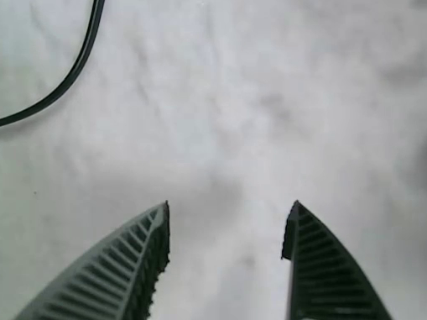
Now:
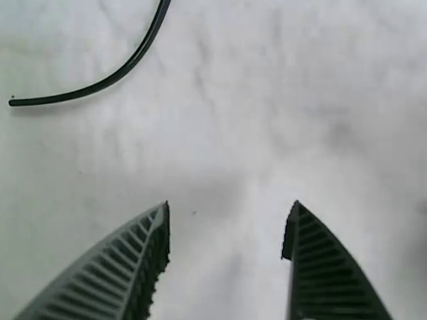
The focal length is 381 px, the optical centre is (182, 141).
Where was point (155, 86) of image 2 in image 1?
[99, 97]
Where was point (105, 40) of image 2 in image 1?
[44, 57]
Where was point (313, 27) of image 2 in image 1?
[246, 22]
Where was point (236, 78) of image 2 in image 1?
[177, 81]
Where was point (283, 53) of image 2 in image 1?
[220, 51]
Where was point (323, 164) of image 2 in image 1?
[272, 158]
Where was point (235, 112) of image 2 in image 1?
[180, 116]
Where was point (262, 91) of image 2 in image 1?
[205, 91]
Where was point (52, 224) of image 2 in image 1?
[17, 245]
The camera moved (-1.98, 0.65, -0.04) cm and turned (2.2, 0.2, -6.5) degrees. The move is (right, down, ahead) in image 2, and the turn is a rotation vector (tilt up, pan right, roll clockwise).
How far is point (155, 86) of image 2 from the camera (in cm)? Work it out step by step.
Match in image 1: (99, 97)
Lens distortion: small
With the camera's turn undone = (99, 97) rotated by (-2.2, -0.2, 6.5) degrees = (103, 103)
Parallax in x = 103 − 155 = -52 px
Pixels from centre = 103 − 182 = -79 px
Depth = (focal length × move right − pixels from centre × move ahead) / parallax = (381 × (-1.98) − (-79) × (-0.04)) / (-52) = (-754.38 − 3.16) / (-52) = -757.54 / (-52) = 14.6 cm
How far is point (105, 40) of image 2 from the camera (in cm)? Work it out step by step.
Match in image 1: (44, 57)
Lens distortion: small
With the camera's turn undone = (44, 57) rotated by (-2.2, -0.2, 6.5) degrees = (53, 57)
Parallax in x = 53 − 105 = -52 px
Pixels from centre = 53 − 182 = -129 px
Depth = (focal length × move right − pixels from centre × move ahead) / parallax = (381 × (-1.98) − (-129) × (-0.04)) / (-52) = (-754.38 − 5.16) / (-52) = -759.54 / (-52) = 14.6 cm
